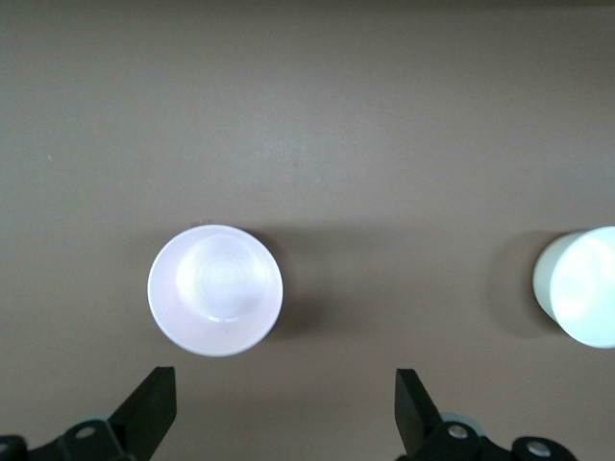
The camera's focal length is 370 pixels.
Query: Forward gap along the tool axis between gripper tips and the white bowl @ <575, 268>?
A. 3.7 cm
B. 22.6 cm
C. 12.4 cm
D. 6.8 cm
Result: B
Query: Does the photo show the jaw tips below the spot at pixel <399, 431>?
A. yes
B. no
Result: B
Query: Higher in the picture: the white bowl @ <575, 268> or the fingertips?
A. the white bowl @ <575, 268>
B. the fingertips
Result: A
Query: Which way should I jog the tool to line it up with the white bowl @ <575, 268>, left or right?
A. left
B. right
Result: B
